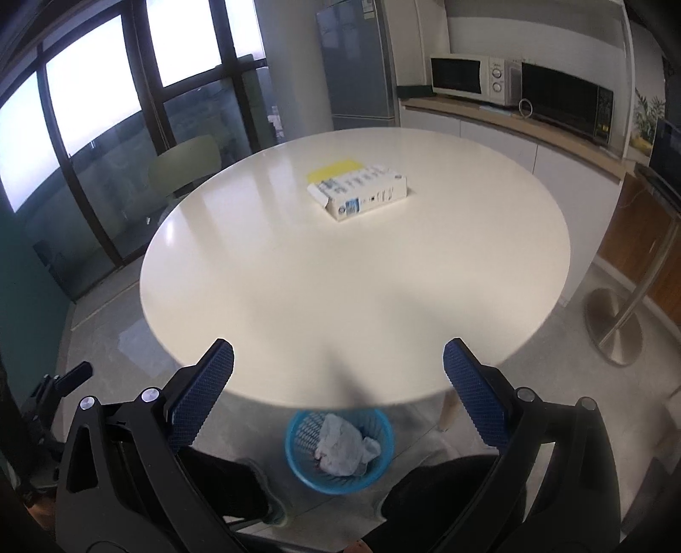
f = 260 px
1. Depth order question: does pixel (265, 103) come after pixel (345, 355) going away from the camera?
yes
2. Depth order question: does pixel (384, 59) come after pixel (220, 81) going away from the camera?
no
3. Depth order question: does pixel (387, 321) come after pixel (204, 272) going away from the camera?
no
